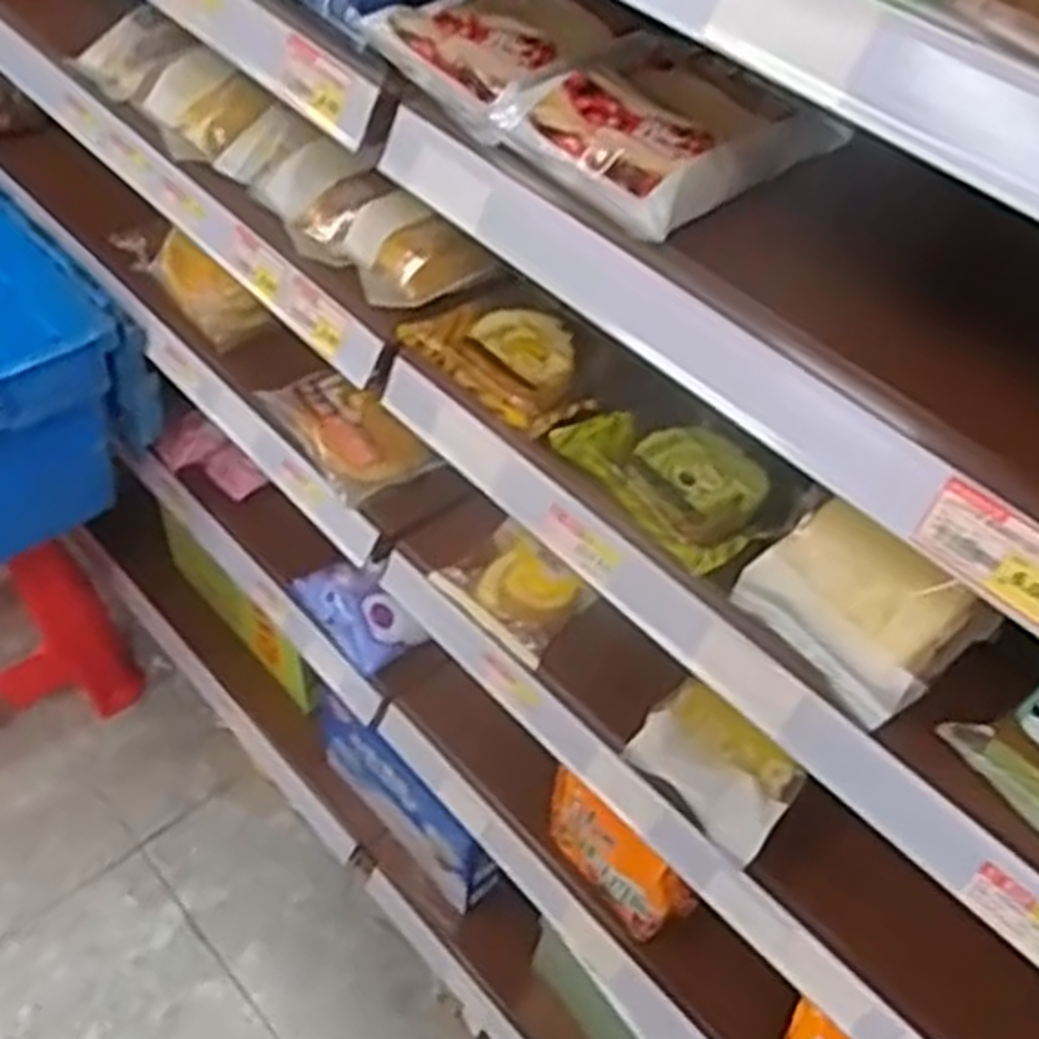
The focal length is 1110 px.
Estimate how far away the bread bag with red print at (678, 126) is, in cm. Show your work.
Edge pixels: (504, 144), (849, 130)
Physical span ≈ 20.4 cm
Apparent span = √((849 - 504)² + (144 - 130)²) = 345 px
Distance = focal length · physical span / apparent span = 1110 · 20.4 / 345 = 65.6 cm
